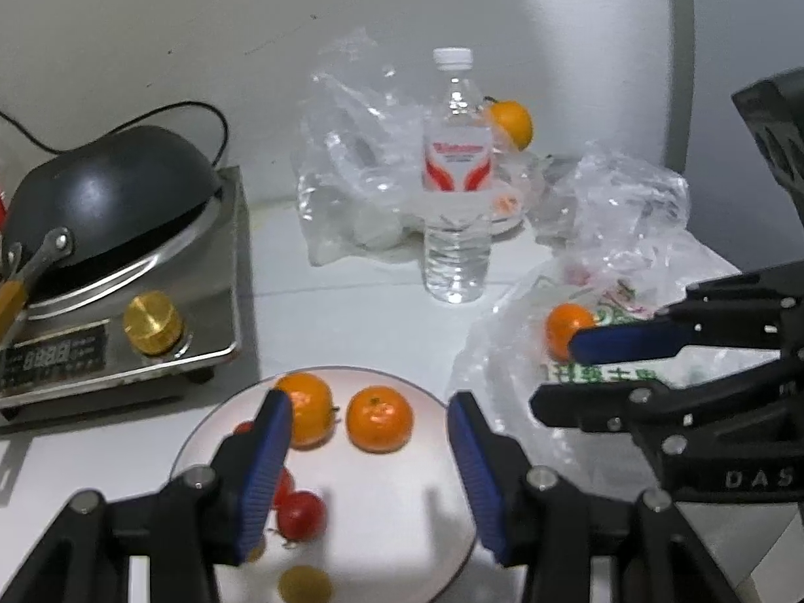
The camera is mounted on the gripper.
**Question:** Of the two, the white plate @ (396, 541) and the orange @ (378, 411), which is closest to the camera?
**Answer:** the white plate

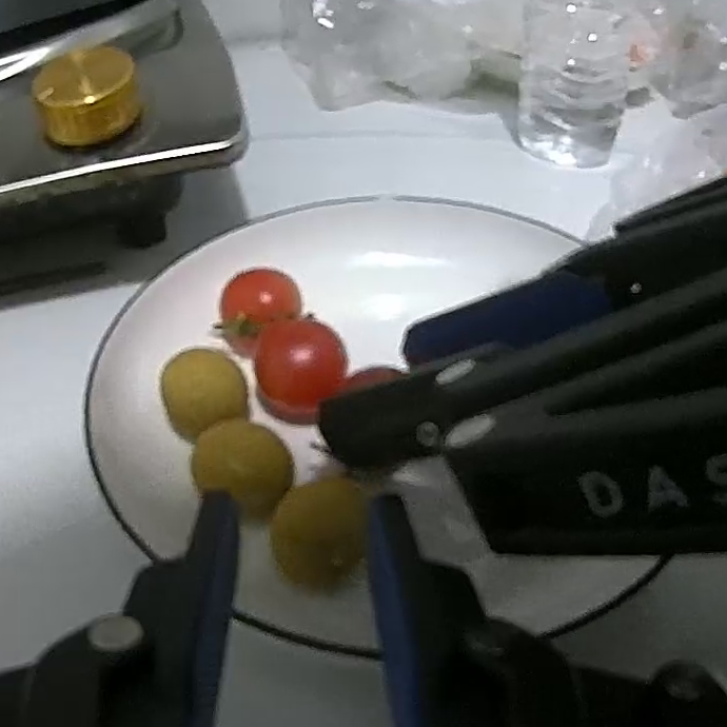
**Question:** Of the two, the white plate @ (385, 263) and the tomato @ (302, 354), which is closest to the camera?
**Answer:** the tomato

